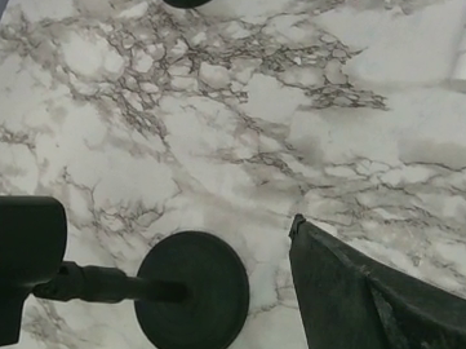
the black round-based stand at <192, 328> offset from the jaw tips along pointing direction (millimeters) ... 88
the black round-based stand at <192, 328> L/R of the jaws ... right
